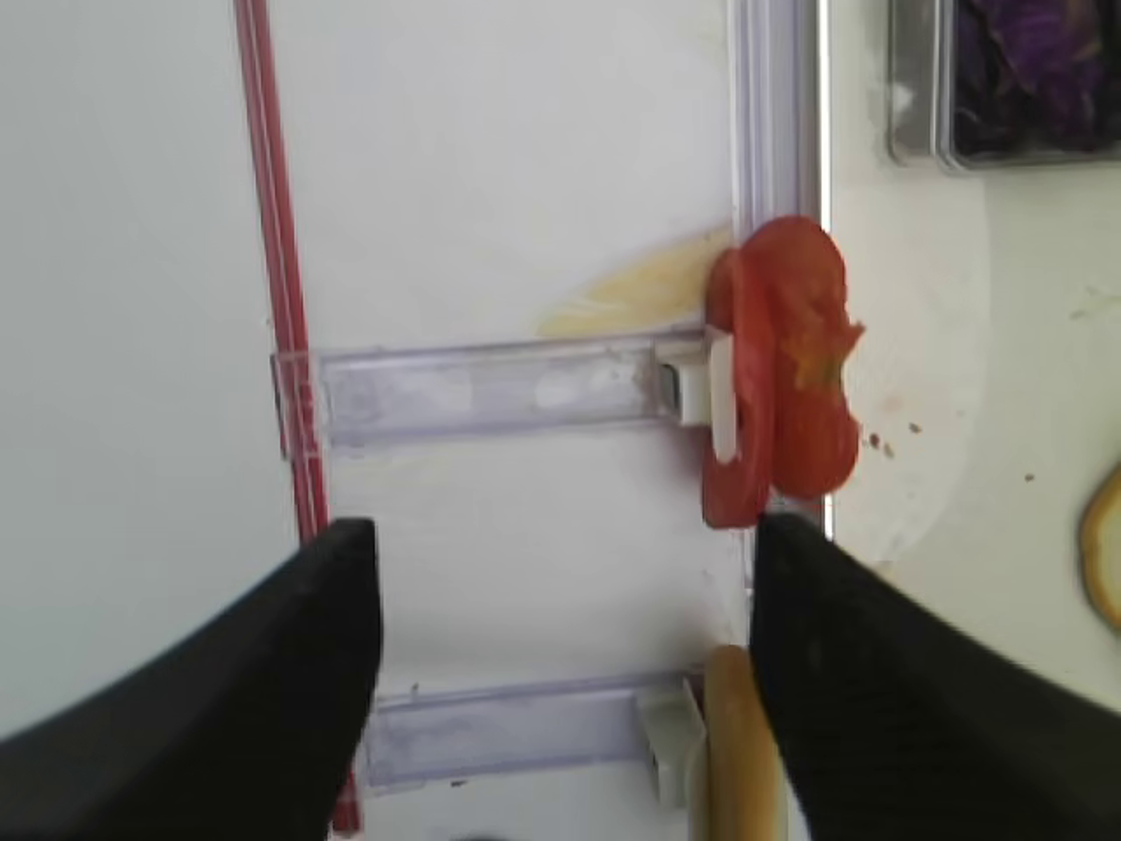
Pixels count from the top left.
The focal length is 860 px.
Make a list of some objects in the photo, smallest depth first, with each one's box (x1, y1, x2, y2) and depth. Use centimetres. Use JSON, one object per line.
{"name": "yellow food piece", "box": [704, 647, 785, 841], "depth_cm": 25.1}
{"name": "red tomato", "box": [741, 217, 864, 498], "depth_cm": 26.3}
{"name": "red tomato", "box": [702, 249, 774, 529], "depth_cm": 27.3}
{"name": "clear plastic container", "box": [886, 0, 1121, 173], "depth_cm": 27.4}
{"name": "purple cabbage", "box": [955, 0, 1121, 156], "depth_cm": 27.5}
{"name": "red plastic strip", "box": [233, 0, 361, 836], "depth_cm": 28.8}
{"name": "yellow food piece", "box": [538, 226, 732, 338], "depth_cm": 30.9}

